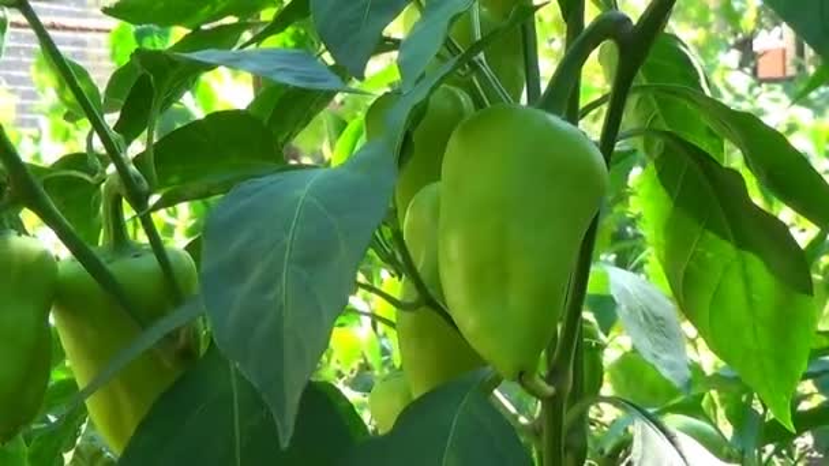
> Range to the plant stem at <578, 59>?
0.797 metres
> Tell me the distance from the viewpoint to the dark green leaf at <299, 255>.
0.691 metres
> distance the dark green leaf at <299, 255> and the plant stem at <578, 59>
0.165 metres
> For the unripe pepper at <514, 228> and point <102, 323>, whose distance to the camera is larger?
point <102, 323>
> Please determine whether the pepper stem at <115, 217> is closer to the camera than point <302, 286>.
no
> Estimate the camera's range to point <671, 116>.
1.039 metres
